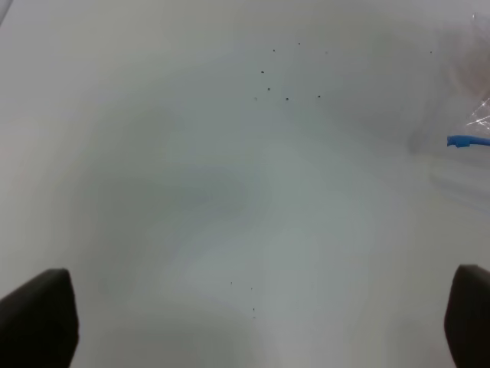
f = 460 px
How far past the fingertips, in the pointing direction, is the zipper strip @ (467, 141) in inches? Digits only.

13.1

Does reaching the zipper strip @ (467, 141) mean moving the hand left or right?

right

